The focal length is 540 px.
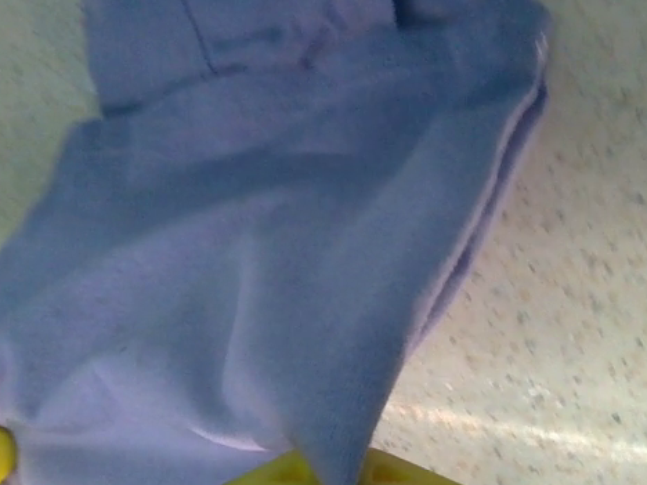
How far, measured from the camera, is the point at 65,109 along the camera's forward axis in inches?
12.09

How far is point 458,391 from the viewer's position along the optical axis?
209 millimetres

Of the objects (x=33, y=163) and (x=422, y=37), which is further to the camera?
(x=33, y=163)

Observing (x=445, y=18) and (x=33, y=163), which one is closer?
(x=445, y=18)

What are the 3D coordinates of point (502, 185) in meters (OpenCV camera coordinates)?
(0.062, -0.019, 0.187)

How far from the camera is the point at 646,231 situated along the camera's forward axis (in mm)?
172

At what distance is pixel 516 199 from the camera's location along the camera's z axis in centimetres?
19.1

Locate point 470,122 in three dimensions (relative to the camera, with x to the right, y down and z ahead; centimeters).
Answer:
(4.9, -4.0, 18.2)

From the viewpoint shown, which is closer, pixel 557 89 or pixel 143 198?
pixel 557 89

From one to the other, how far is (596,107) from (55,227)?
230 millimetres

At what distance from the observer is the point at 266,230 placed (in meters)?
0.205

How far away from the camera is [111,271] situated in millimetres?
222

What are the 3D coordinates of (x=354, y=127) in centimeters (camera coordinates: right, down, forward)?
(1.2, -4.3, 20.9)

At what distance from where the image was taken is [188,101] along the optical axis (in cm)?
24.9

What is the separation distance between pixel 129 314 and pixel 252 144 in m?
0.086

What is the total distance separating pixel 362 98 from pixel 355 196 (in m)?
0.040

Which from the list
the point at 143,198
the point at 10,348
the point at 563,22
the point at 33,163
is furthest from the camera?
the point at 33,163

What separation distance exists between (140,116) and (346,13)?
114mm

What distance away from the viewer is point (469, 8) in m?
0.191

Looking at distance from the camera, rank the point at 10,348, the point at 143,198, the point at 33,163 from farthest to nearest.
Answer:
the point at 33,163 > the point at 143,198 > the point at 10,348

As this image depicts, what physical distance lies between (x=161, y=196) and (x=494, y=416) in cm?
16.6

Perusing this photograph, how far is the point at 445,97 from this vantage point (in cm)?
19.3

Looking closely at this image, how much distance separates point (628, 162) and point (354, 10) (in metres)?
0.111
